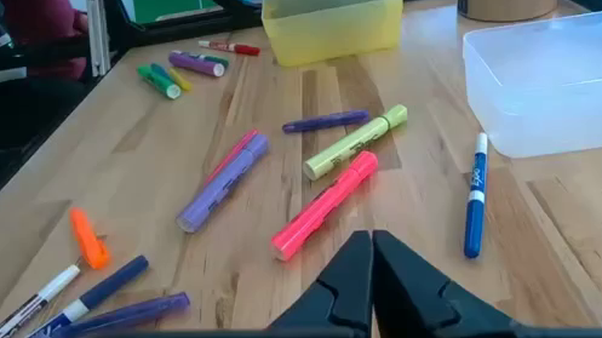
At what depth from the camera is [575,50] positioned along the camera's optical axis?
359 mm

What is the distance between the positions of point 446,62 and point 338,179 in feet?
0.84

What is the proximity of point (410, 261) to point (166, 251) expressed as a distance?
0.27 m

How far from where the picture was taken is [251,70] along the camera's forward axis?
0.56m

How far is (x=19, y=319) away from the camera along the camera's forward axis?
27.7 centimetres

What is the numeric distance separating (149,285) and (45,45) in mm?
667

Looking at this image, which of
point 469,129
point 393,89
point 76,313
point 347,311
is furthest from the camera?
point 393,89

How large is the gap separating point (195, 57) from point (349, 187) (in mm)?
384

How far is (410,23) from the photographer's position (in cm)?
59.0

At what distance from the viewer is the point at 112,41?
71.6 cm

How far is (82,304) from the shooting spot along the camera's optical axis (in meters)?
0.27

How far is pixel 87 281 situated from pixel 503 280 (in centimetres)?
29.1

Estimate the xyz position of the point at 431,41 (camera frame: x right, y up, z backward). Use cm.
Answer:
(18.0, 17.4, -52.3)

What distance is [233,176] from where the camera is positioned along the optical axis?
1.142 ft

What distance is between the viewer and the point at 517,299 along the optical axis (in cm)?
21.6

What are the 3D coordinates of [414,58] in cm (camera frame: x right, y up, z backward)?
(14.7, 14.1, -49.2)

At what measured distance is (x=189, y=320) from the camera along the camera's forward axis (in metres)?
0.26

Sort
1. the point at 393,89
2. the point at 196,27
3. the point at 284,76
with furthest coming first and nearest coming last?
the point at 196,27 → the point at 284,76 → the point at 393,89

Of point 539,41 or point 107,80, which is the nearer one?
point 539,41

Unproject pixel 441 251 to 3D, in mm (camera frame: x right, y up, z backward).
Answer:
(95, -56, -254)

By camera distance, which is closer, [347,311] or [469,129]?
[347,311]

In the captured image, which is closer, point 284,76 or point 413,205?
point 413,205

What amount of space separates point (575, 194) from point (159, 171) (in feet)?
1.20
